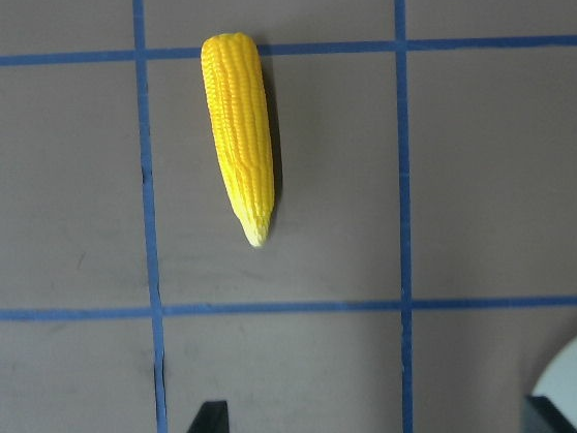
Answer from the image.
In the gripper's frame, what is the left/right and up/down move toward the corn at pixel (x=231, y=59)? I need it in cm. 9.8cm to the left; 18.0cm up
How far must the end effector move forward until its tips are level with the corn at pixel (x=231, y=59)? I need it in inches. 10.1in
